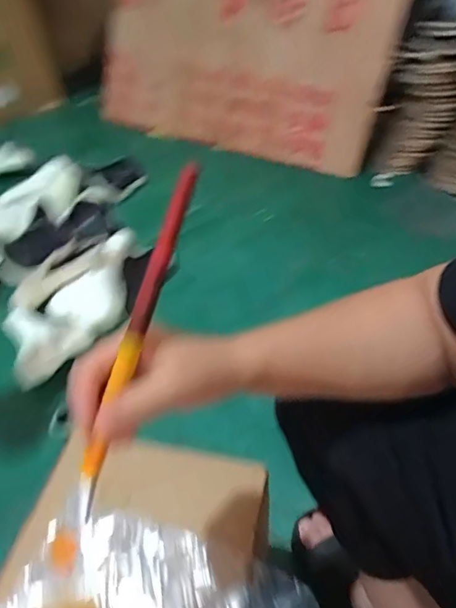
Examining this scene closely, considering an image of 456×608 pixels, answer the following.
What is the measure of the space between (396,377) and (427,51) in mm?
1270

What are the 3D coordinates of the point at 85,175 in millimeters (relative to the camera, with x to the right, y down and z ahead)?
(-445, -401, 1469)

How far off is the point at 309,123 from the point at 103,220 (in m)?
0.766

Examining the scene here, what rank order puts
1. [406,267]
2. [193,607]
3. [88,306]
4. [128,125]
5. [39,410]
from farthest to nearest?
1. [128,125]
2. [406,267]
3. [88,306]
4. [39,410]
5. [193,607]

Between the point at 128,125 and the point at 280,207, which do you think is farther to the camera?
the point at 128,125

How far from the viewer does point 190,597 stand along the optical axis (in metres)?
0.449

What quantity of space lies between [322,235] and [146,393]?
44.34 inches

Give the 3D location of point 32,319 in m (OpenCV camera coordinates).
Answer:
(-0.419, 0.032, 1.007)

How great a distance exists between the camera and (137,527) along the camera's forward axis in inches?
19.40

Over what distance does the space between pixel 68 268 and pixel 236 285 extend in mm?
407

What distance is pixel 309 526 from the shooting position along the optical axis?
654mm

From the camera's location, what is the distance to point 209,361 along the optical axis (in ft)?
1.095

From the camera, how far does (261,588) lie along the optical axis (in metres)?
0.451

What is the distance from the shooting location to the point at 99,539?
0.487m

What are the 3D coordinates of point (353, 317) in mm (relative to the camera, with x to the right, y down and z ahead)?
(103, 11, 387)

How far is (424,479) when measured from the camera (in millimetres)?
393

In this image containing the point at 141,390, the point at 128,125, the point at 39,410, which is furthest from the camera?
the point at 128,125

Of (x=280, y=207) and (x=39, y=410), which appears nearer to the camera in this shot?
(x=39, y=410)

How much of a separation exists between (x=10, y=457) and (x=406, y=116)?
135.3 centimetres

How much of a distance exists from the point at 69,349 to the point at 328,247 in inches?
30.07

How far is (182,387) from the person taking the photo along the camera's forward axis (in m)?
0.317

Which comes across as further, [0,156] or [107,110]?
[107,110]

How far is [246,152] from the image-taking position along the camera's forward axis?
5.118ft
